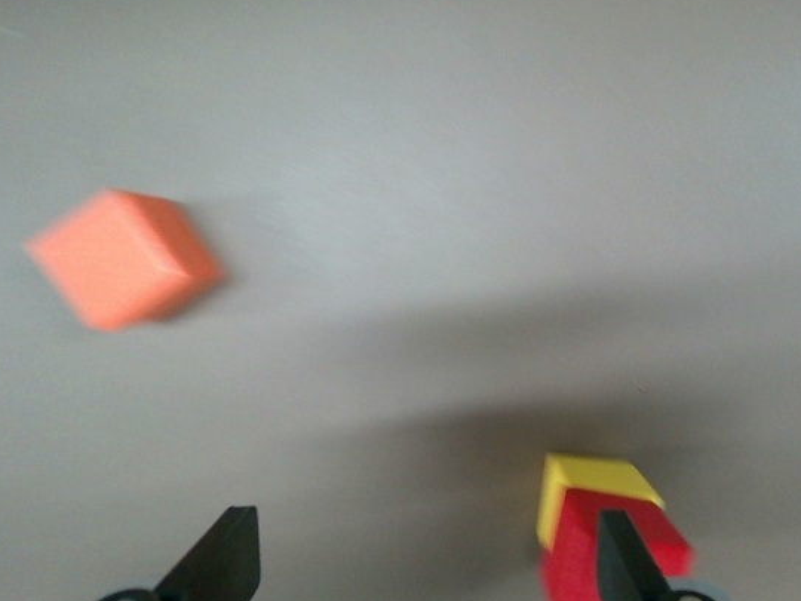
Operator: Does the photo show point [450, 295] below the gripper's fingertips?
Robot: No.
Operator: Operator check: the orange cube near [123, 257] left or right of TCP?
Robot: Pretty sure it's left.
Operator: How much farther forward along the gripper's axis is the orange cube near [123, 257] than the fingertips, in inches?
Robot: 4.2in in the pointing direction.
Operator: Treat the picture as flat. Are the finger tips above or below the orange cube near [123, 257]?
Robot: In the picture, the finger tips are below the orange cube near [123, 257].
